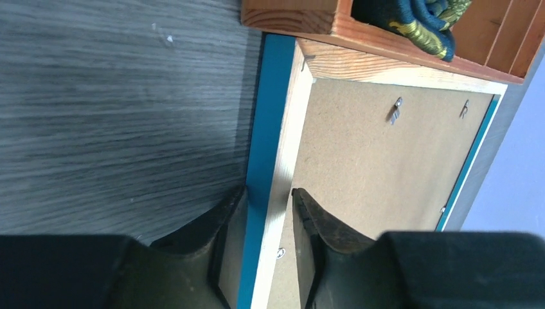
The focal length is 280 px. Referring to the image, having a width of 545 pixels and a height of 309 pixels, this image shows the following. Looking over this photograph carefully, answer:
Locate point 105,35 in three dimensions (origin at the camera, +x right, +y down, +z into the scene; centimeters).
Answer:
(-5.2, -3.8, 8.6)

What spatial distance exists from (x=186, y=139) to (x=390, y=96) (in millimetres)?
149

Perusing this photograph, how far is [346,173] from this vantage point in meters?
0.20

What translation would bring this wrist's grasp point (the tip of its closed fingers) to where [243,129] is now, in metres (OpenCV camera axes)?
(-0.012, -0.031, -0.014)

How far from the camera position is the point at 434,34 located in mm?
90

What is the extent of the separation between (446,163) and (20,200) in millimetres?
426

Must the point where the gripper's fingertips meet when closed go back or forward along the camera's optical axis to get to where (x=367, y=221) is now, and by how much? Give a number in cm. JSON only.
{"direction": "forward", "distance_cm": 11.1}

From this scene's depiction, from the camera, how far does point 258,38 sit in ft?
0.40

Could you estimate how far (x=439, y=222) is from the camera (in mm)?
469

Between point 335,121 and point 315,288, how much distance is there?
11.4 cm

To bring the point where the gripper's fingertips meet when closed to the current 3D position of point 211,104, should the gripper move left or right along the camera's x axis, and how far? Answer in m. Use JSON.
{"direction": "left", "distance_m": 0.023}

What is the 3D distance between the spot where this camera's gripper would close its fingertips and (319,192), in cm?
4.9

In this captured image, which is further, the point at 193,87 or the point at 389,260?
the point at 193,87

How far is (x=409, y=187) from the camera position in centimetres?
30.3

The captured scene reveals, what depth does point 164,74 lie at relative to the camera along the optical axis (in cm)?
10.2

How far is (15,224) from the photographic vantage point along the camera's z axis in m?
0.09

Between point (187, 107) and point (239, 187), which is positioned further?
point (239, 187)

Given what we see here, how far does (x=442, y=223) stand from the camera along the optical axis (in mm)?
469

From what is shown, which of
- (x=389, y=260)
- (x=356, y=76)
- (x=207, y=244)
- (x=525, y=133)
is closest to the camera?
(x=389, y=260)

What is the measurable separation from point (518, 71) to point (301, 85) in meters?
0.31

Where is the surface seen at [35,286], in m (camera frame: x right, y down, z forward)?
(-0.026, 0.014, 0.030)

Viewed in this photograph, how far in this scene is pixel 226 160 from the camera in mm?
136

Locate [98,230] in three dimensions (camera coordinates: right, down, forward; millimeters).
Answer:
(-68, 29, 107)

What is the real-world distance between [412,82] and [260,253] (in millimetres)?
156

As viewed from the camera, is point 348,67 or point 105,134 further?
point 348,67

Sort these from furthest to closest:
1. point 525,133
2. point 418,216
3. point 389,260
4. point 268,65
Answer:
point 525,133, point 418,216, point 268,65, point 389,260

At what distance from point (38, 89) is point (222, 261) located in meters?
0.07
